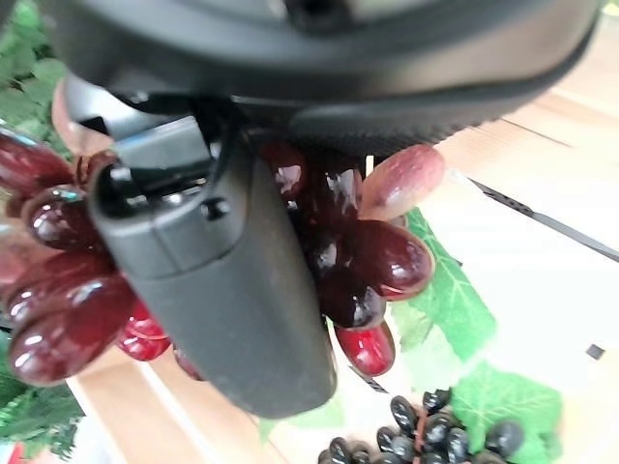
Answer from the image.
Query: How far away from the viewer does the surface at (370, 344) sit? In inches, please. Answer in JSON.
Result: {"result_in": 3.7}
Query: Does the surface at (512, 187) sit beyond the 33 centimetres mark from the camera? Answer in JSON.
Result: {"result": false}
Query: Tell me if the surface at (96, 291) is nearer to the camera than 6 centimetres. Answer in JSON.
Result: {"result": false}
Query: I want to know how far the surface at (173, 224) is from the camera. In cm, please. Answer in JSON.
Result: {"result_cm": 4.7}
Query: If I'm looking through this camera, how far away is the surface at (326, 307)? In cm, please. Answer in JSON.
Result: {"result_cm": 8.5}
